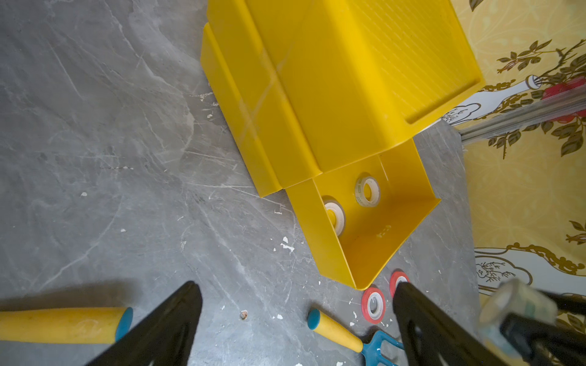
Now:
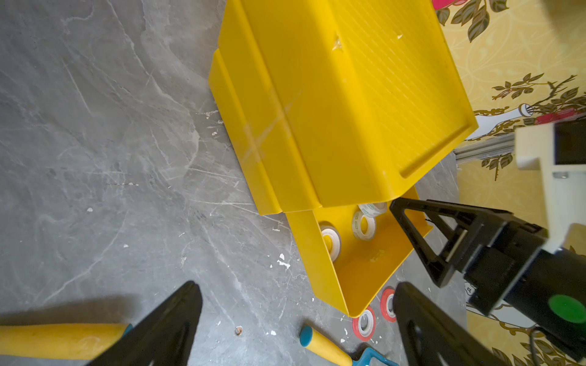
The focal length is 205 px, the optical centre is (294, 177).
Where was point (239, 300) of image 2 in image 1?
[243, 284]
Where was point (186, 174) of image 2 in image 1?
[182, 157]
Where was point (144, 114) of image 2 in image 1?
[136, 97]
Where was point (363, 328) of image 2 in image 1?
[372, 311]
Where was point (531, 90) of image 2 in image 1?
[538, 59]
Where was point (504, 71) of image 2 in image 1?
[509, 41]
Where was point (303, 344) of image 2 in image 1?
[311, 327]
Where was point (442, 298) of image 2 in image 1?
[452, 280]
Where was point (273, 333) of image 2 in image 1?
[279, 317]
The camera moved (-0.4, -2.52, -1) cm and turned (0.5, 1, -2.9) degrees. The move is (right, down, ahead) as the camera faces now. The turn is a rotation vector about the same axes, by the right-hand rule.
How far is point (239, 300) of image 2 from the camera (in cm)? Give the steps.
Same point in image 1: (243, 284)
Lens distortion: small, but non-square pixels can throw off triangulation
Depth by eye ≈ 27.7 cm
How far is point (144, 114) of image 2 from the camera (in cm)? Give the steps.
Same point in image 1: (136, 97)
Lens distortion: small
Without the rotation = (136, 97) rotated by (-0.5, -1, 2.9) degrees = (135, 90)
Disparity in y = 90 − 114 = -24 px
Pixels from centre = 90 − 177 = -87 px
Depth = (focal length × move down − pixels from centre × move ahead) / disparity = (205 × (-2.52) − (-87) × (-1)) / (-24) = (-516.6 − 87) / (-24) = -603.6 / (-24) = 25.2 cm
